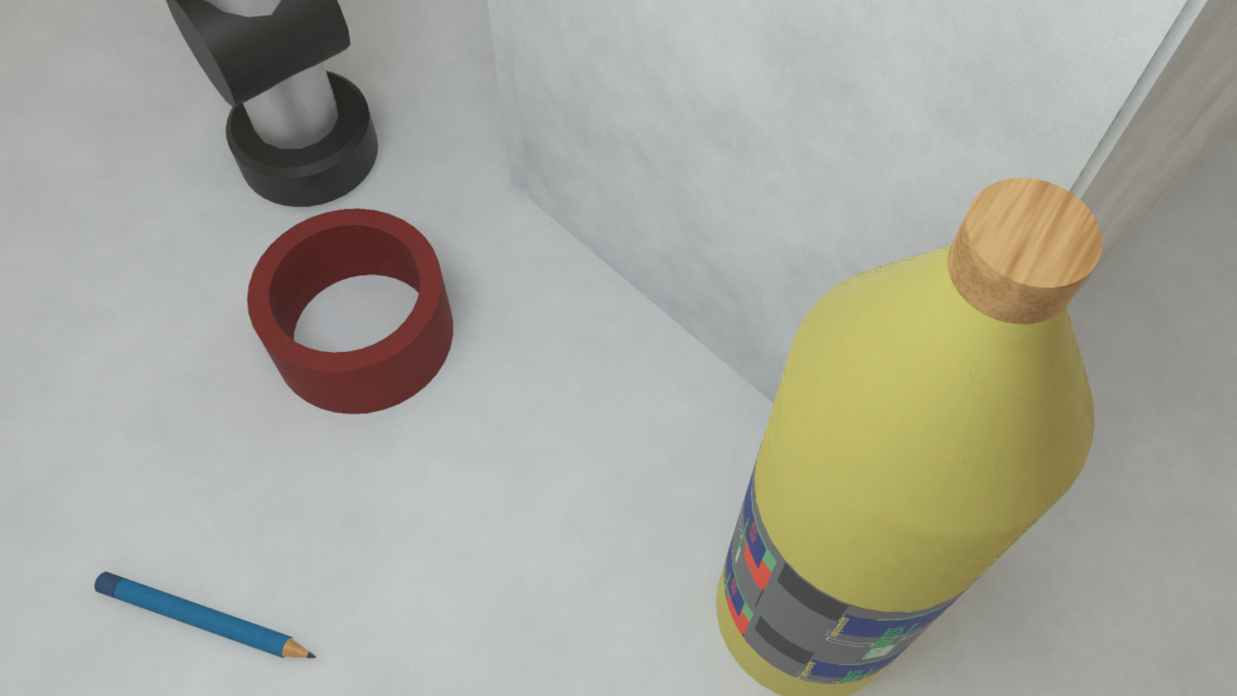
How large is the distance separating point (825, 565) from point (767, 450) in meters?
0.041

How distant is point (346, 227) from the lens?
0.560 m

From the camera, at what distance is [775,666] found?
456 millimetres

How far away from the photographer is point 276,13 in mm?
522

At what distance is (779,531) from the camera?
353 millimetres

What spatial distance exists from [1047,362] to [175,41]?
0.611 m

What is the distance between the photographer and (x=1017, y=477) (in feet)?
0.910

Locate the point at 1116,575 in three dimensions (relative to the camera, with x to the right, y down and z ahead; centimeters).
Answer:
(24.3, 11.1, 52.0)

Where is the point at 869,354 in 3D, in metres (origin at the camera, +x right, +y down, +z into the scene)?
(0.066, 0.002, 0.278)

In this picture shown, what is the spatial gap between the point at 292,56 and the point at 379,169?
110 millimetres

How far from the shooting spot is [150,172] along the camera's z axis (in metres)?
0.634

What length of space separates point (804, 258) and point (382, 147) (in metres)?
0.306

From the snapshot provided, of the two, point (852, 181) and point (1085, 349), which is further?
point (1085, 349)

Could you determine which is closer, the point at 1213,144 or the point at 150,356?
the point at 150,356

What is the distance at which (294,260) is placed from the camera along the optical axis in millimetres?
558

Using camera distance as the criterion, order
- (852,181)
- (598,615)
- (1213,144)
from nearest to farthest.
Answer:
(852,181), (598,615), (1213,144)

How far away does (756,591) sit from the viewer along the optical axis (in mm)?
412
